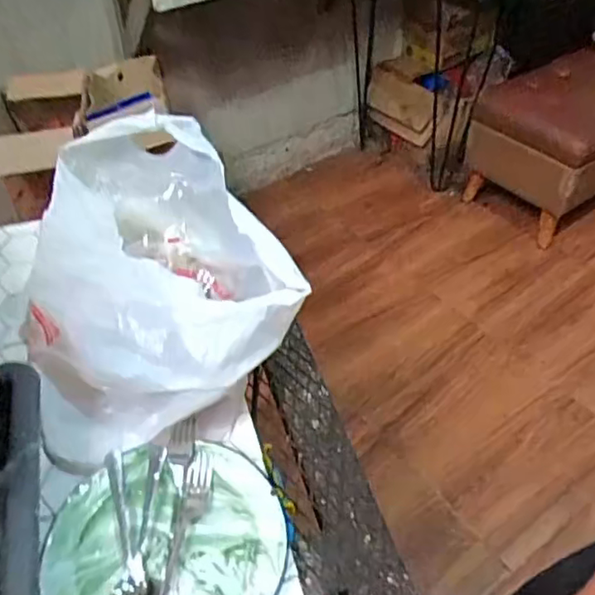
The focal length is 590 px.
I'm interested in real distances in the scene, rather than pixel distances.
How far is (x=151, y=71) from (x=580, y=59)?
159.8 centimetres

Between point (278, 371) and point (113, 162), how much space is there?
359mm

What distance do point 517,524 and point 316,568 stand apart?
0.991m

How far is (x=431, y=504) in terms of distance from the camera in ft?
4.506

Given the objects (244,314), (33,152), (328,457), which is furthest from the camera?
(33,152)

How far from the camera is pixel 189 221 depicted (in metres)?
0.734

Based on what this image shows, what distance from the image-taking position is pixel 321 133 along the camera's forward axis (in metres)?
2.275

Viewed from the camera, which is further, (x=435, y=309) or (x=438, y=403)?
(x=435, y=309)

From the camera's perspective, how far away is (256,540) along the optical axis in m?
0.550

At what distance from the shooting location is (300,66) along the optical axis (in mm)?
2037

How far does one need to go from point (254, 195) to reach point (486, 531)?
1529 mm

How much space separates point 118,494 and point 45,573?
0.297 ft

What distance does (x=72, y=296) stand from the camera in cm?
61.1

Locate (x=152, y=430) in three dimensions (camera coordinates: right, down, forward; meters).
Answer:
(-0.150, 0.138, 0.612)

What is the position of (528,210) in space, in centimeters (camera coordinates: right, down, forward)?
(90.8, -34.4, 231.8)

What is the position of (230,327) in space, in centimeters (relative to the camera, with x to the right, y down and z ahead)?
(-6.1, 2.7, 53.4)

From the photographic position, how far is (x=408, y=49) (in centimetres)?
230.7

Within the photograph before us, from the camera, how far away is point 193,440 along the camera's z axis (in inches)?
24.08

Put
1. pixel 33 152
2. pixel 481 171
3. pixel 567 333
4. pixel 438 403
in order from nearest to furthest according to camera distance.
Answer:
pixel 33 152
pixel 438 403
pixel 567 333
pixel 481 171

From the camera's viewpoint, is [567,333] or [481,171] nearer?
[567,333]

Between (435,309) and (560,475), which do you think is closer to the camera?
(560,475)

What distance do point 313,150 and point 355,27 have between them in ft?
1.594

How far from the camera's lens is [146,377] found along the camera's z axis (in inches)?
22.63
